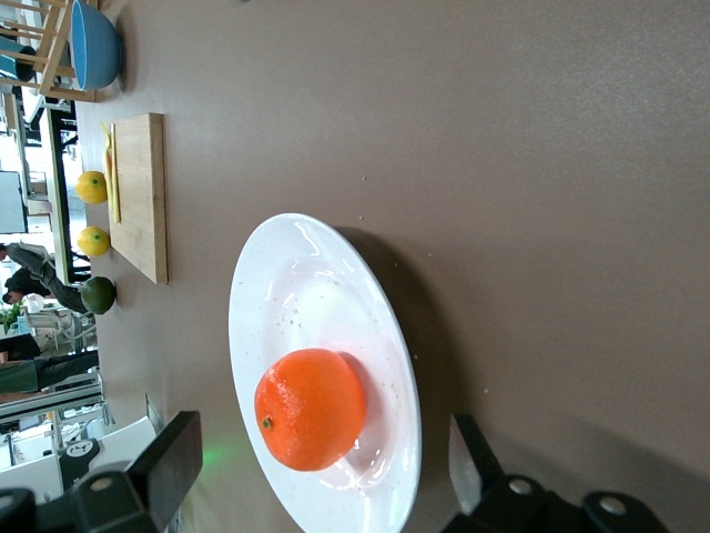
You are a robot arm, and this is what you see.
nearest to cam (point 629,151|point 193,166):
point 629,151
point 181,468 distance from lens (inches):
5
sensor-to-point 40,44 distance (inches):
34
point 488,328 camera distance (inches):
8
line length point 181,468 to point 193,166 (inches):
17
camera proximity point 452,213 vs point 100,273:
point 452,213
